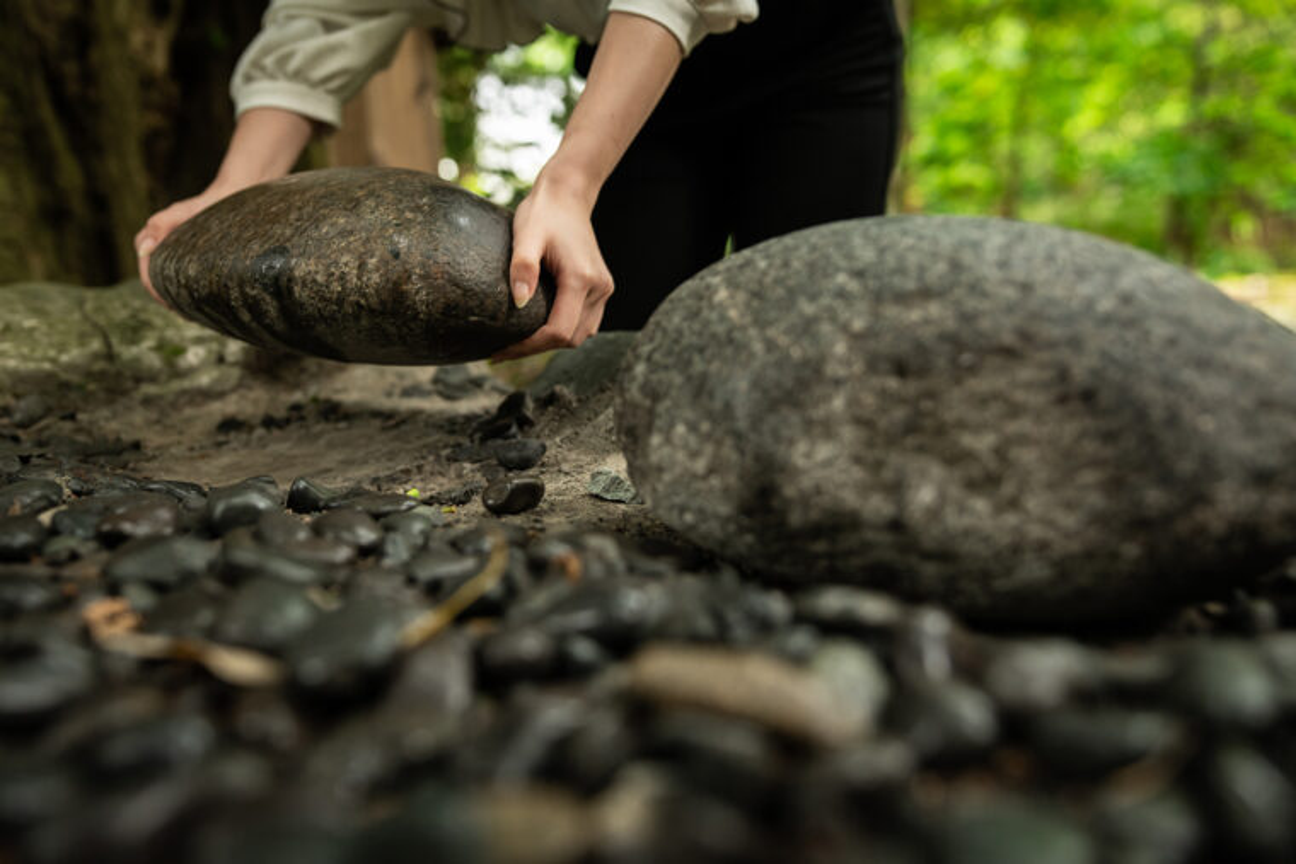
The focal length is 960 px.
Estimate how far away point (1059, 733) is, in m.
0.391
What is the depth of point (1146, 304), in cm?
51.5
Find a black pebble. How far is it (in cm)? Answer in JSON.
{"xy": [347, 650], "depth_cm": 42.2}
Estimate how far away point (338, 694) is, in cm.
41.5
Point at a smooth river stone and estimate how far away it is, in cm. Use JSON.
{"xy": [353, 270], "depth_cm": 74.1}
